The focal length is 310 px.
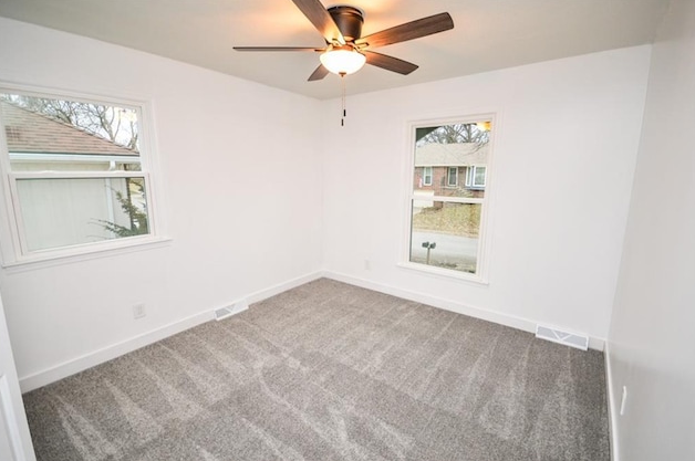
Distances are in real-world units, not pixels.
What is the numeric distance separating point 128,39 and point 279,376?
2.71 meters

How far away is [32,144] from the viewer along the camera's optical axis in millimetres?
2126

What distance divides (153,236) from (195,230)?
14.0 inches

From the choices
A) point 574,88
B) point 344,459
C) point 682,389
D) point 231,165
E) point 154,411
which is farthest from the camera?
point 231,165

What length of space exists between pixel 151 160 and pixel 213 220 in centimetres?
76

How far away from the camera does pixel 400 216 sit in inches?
146

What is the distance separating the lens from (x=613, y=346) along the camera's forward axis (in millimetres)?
2287

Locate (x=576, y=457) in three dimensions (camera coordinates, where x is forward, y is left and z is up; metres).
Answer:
(1.67, -1.24, -1.23)

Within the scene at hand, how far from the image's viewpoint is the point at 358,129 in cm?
385

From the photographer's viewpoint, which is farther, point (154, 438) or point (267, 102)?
point (267, 102)

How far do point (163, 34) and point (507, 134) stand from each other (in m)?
2.91

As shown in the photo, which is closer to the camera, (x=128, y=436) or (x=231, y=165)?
(x=128, y=436)

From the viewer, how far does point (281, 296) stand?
3788 millimetres

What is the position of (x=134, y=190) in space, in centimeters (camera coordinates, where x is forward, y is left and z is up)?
(262, 182, 34)

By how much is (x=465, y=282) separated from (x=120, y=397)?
314 centimetres

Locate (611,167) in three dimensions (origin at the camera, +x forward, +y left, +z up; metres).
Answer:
(2.45, -2.09, 0.50)

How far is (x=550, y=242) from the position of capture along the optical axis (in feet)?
9.16

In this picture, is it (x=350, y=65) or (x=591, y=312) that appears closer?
(x=350, y=65)

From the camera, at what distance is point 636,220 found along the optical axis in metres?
2.05

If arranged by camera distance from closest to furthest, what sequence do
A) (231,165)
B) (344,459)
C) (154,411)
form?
(344,459) < (154,411) < (231,165)

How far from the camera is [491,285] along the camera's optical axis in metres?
3.16

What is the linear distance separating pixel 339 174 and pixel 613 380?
3.30 m

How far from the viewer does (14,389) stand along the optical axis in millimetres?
1172
